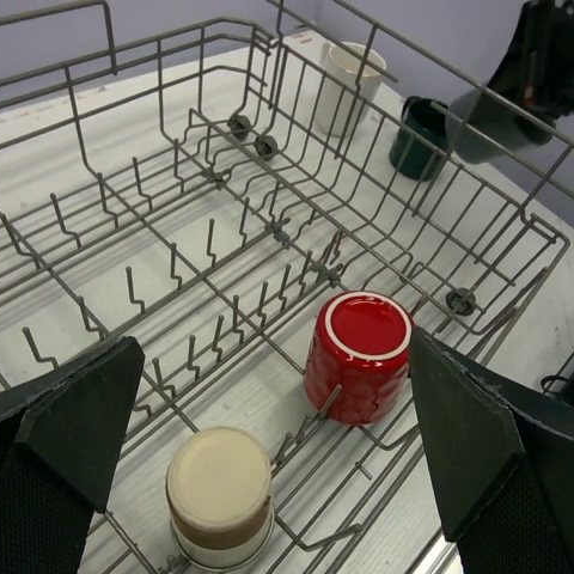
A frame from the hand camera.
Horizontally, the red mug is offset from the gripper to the right.
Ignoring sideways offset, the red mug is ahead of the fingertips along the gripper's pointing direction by 125mm.
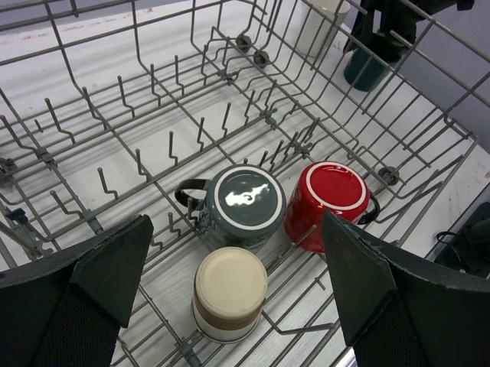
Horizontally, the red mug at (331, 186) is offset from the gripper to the right.
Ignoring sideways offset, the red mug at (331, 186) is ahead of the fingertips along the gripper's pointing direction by 146mm.
